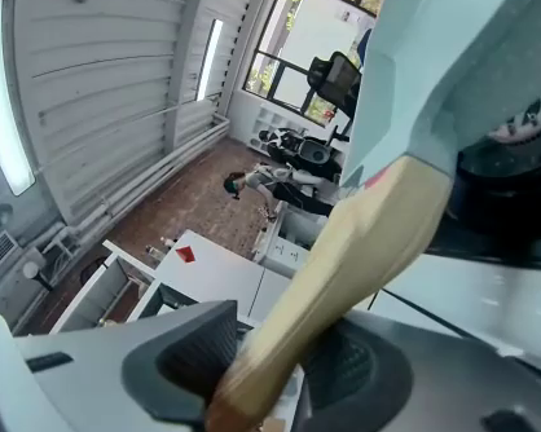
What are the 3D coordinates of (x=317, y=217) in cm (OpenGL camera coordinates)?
(65.9, -3.0, -268.0)

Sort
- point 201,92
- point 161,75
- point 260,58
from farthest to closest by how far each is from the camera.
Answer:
point 260,58 > point 201,92 > point 161,75

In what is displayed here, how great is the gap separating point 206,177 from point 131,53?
2.122 meters

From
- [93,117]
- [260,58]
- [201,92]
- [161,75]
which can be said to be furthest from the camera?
[260,58]

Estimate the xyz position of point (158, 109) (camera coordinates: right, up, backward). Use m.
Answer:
(-1.606, 1.518, -2.331)

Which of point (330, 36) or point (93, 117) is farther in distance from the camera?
point (330, 36)

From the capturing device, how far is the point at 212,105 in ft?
12.418

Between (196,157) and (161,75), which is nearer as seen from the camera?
(161,75)

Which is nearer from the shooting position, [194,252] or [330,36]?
[194,252]

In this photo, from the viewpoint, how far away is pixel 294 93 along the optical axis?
3.686 meters

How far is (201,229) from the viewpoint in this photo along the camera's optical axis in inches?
98.83

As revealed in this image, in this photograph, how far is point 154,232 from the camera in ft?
7.295

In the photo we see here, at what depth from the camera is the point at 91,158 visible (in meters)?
1.642

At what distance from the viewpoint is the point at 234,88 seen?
3.668 metres

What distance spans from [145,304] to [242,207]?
2061 millimetres

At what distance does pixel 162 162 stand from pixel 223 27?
100.33 inches

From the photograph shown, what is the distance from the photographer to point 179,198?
106.71 inches

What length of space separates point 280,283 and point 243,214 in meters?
1.468

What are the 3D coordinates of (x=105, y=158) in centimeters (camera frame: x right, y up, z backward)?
(-198.0, 67.1, -185.7)

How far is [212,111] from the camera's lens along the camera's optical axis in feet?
12.981

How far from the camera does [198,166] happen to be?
3.326 meters

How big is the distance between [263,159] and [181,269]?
10.767ft

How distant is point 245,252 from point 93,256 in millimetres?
1827
